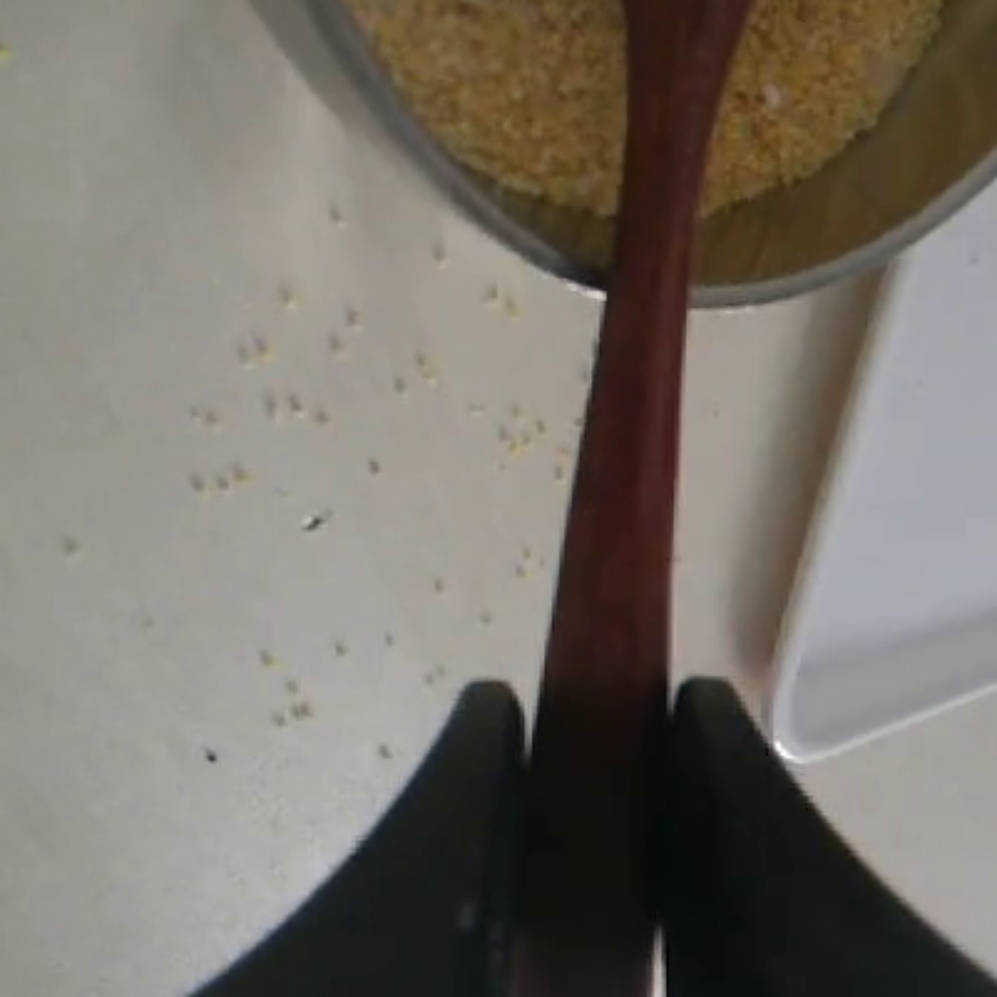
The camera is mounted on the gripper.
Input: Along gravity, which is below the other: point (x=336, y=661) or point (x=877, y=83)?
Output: point (x=336, y=661)
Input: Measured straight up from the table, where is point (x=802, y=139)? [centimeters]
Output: 5.2 centimetres
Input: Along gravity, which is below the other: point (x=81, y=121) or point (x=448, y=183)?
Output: point (x=81, y=121)
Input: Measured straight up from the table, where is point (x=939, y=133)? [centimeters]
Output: 6.0 centimetres
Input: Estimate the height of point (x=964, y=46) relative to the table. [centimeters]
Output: 5.6 centimetres
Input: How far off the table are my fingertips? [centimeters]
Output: 8.8 centimetres
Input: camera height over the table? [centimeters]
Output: 15.6 centimetres
